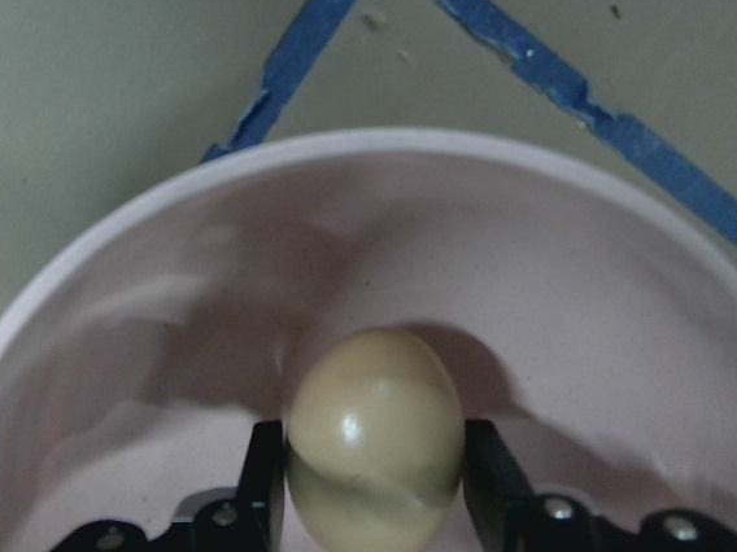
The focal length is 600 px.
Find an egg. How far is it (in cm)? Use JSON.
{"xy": [375, 423], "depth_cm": 13.5}
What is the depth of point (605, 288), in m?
0.15
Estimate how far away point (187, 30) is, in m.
0.14
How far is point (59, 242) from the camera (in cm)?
15.0
